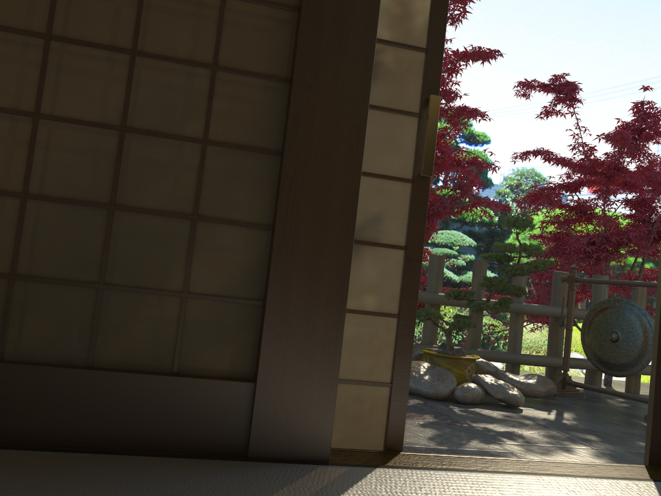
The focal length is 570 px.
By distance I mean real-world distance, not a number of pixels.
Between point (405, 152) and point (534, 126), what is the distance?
744 centimetres

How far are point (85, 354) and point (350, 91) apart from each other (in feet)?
3.87

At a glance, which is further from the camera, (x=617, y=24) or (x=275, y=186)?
(x=617, y=24)

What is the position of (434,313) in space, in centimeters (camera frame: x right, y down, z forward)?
(76, 48, 422)

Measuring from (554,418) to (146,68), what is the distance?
3.11 meters

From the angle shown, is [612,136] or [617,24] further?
[617,24]

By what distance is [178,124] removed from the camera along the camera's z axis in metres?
1.85

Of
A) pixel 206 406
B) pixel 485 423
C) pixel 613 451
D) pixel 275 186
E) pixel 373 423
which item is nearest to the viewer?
pixel 206 406

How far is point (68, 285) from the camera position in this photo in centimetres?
176

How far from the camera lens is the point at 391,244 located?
2092mm

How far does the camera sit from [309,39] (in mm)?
1855

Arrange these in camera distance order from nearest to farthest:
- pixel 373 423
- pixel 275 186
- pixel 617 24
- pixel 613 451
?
1. pixel 275 186
2. pixel 373 423
3. pixel 613 451
4. pixel 617 24

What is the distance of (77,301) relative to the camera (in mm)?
1767

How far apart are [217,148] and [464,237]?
7256 mm

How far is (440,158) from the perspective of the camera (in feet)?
19.7

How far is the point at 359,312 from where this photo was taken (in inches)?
80.9

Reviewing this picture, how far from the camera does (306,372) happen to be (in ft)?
5.94

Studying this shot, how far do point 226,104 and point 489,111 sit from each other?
7682 mm

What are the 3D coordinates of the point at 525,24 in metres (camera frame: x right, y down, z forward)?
(3.04, -3.49, 8.93)

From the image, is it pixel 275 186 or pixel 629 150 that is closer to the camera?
pixel 275 186

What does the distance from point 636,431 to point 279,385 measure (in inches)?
105

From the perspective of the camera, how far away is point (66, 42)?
1786mm

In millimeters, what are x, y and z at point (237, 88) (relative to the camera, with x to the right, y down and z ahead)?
(-307, -529, 1895)
